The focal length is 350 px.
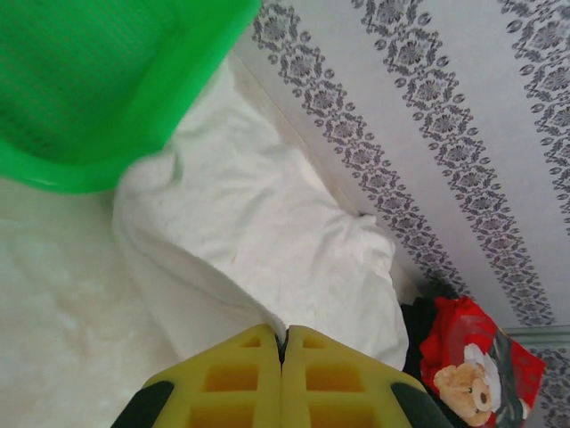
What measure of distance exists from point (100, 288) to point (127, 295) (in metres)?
0.024

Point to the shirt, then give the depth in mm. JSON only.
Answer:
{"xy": [258, 214], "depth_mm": 433}

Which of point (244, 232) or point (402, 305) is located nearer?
point (244, 232)

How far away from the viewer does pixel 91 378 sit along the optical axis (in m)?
0.254

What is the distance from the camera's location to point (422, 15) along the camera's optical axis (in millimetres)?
408

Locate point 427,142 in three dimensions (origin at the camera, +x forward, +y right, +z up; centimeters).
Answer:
(53.2, 22.6, 11.4)

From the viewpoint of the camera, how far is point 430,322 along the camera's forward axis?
664 mm

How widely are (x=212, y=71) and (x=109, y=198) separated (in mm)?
140

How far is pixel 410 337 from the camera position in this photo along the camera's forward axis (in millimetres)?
653

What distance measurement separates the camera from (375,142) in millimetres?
554

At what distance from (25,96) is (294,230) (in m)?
0.324

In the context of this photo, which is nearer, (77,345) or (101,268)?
(77,345)

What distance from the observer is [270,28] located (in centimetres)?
46.1

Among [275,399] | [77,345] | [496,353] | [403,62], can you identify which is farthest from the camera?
[496,353]

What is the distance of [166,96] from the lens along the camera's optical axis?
0.263 metres

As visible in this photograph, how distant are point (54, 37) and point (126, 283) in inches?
8.61

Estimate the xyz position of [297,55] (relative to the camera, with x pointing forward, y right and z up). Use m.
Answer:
(0.480, 0.025, 0.221)

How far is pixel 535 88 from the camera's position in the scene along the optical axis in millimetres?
438

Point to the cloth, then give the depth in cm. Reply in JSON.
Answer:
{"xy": [258, 259], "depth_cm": 41.9}
